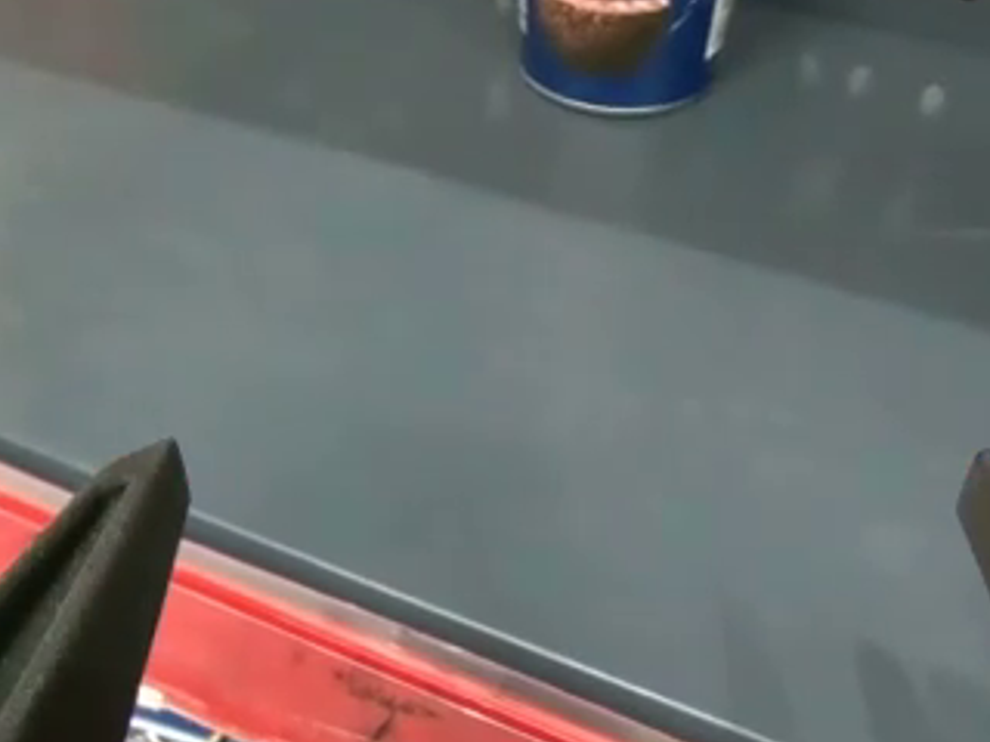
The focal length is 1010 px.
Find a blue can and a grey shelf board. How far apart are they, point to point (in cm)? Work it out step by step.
Blue can: at (626, 13), depth ≈ 28.6 cm
Grey shelf board: at (592, 369), depth ≈ 24.5 cm
Offset in the image plane ≈ 10.8 cm
Depth offset = 28.6 - 24.5 = 4.1 cm
Straight-line distance = sqrt(offset in the image plane^2 + depth offset^2) = sqrt(10.8^2 + 4.1^2) = 11.6 cm
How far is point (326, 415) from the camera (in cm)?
23.7
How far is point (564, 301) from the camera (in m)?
0.258
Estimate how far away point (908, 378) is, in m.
0.241
